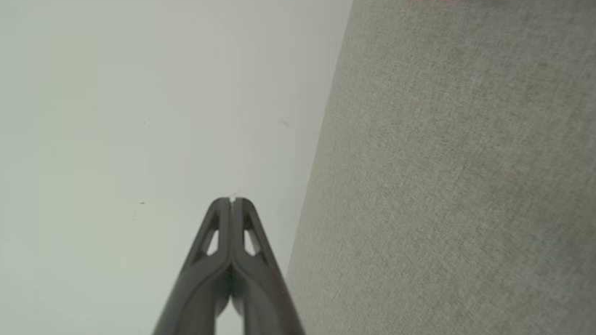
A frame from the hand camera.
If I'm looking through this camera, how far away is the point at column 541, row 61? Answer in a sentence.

It's about 15.9 cm away.

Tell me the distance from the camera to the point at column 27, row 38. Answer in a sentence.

It's 38.9 cm away.

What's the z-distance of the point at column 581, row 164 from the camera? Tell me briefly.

14.3 cm or so.

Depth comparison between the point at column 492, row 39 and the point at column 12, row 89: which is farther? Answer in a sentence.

The farther one is the point at column 12, row 89.

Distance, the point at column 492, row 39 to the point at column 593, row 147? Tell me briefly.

Close to 7.2 cm.

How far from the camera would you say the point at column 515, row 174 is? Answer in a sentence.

It's roughly 17.0 cm from the lens.

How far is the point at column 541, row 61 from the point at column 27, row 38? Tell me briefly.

50.3 cm

